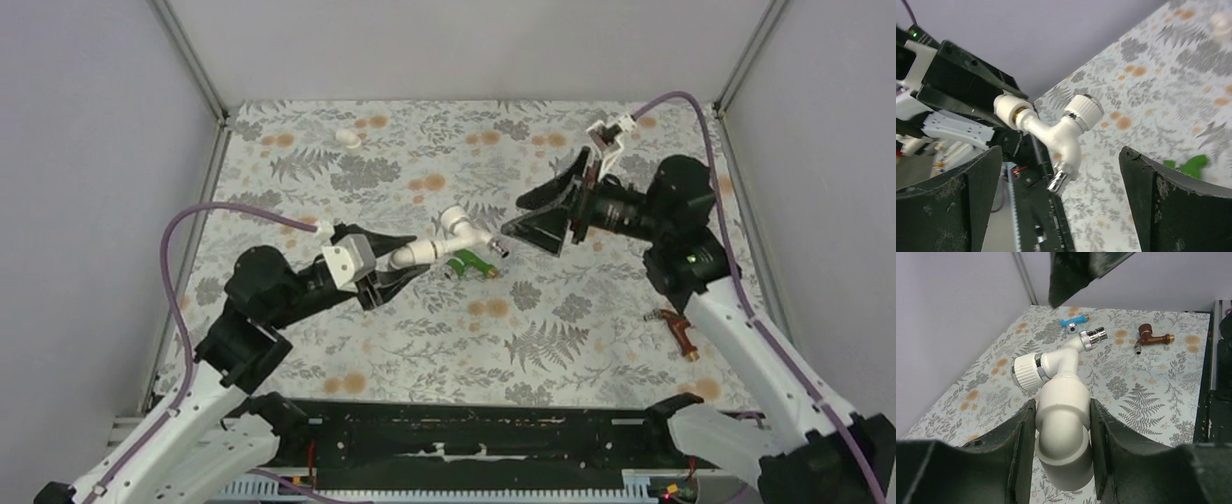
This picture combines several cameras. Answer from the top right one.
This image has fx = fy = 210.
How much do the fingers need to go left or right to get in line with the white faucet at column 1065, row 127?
Right by 0.2 in
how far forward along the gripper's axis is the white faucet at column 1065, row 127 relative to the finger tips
2.0 in
